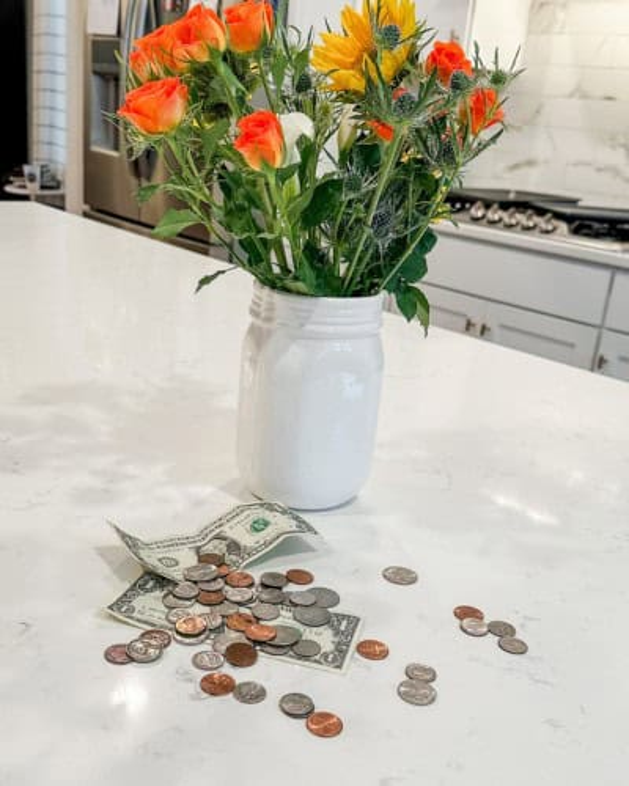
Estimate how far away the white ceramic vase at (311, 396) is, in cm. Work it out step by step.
Endpoints: (320, 298), (297, 510)
Actual span ≈ 18.7 cm
Span in pixels = √((320 − 297)² + (510 − 298)²) = 213 px
Focal length ≈ 850 px
Distance from the camera = focal length × actual span / span in pixels = 850 × 18.7 / 213 = 74.6 cm
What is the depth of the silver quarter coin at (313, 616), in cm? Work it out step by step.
Endpoints: (293, 617), (330, 615)
Actual span ≈ 2.7 cm
Span in pixels = √((330 − 293)² + (617 − 615)²) = 37 px
Distance from the camera = focal length × actual span / span in pixels = 850 × 2.7 / 37 = 62.0 cm
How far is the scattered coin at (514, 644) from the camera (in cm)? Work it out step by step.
Endpoints: (497, 644), (527, 647)
Actual span ≈ 2.1 cm
Span in pixels = √((527 − 497)² + (647 − 644)²) = 30 px
Distance from the camera = focal length × actual span / span in pixels = 850 × 2.1 / 30 = 59.5 cm
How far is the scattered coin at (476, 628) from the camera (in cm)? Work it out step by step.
Endpoints: (460, 627), (487, 627)
Actual span ≈ 2.0 cm
Span in pixels = 487 − 460 = 27 px
Distance from the camera = focal length × actual span / span in pixels = 850 × 2.0 / 27 = 63.0 cm
